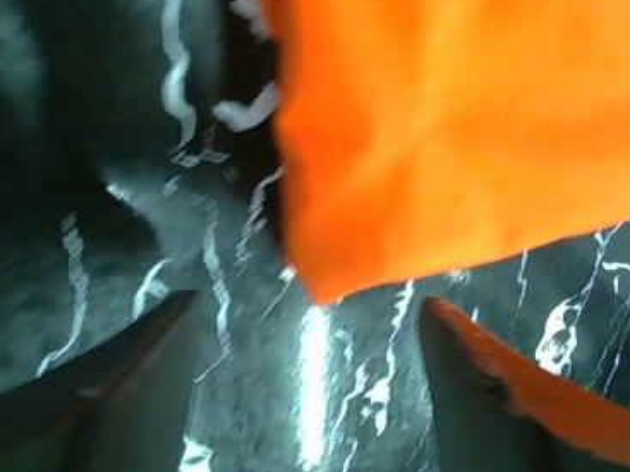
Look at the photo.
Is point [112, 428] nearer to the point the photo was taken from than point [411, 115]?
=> Yes
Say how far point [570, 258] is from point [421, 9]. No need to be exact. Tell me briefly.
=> That's roughly 15cm.
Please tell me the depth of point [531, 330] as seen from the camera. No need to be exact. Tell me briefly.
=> 26cm or so.
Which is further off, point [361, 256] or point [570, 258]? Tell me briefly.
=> Point [570, 258], it's more distant.
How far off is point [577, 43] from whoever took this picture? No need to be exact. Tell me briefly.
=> Depth: 16cm.
